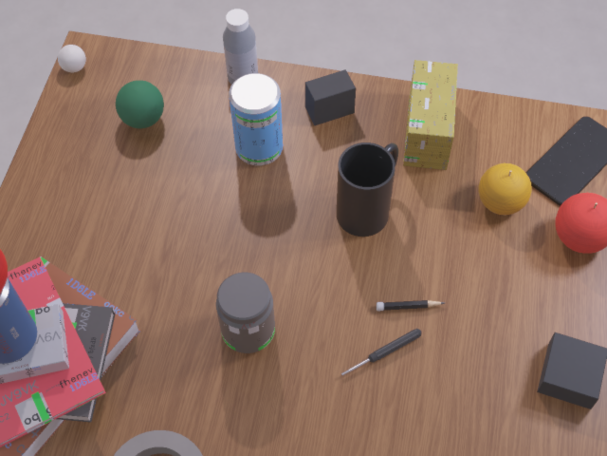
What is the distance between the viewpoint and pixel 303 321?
1.142 metres

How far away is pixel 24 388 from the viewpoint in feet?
3.408

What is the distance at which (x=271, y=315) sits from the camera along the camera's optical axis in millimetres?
1076

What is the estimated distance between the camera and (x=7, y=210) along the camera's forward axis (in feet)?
4.034

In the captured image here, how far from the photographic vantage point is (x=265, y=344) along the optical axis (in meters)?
1.112

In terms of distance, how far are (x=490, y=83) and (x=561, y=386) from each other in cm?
142.8

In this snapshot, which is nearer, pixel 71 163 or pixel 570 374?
pixel 570 374

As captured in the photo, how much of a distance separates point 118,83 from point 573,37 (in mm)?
1506

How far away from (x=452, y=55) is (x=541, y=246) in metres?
1.310

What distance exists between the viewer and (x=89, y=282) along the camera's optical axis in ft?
3.847

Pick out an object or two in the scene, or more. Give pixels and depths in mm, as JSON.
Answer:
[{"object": "box", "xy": [573, 370], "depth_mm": 1069}, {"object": "phone", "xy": [571, 161], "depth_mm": 1252}]

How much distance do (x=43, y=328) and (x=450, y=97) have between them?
0.598 m

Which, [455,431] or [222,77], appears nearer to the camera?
[455,431]

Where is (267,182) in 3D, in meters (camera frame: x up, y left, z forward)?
(0.061, 0.048, 1.249)

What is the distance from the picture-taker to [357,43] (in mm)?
2437

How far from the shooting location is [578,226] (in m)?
1.138

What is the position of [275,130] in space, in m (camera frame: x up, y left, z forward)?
(0.128, 0.037, 1.210)

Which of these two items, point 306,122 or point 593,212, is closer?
point 593,212
